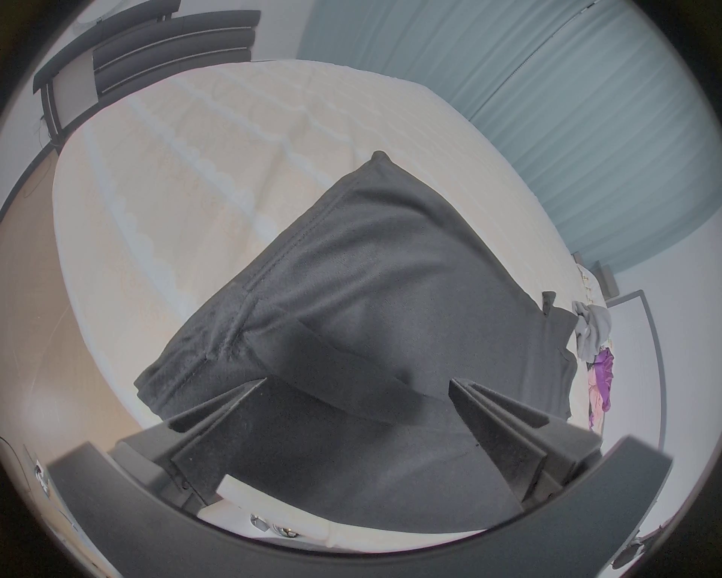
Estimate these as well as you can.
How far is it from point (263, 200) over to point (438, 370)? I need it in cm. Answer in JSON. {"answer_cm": 19.3}
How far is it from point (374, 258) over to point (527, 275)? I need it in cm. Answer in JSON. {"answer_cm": 33.5}
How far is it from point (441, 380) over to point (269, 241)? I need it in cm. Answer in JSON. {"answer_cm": 16.8}
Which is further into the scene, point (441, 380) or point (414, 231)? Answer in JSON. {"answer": "point (414, 231)"}
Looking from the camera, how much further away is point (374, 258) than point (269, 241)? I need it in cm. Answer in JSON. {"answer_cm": 2.3}
